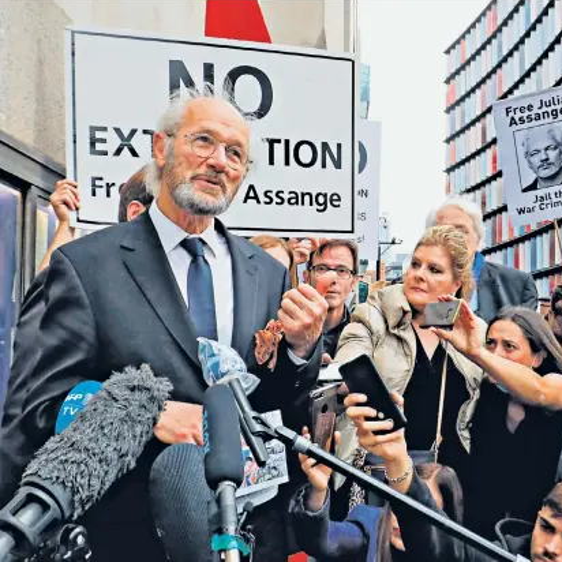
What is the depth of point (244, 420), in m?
1.362
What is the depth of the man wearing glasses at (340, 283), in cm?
287.5
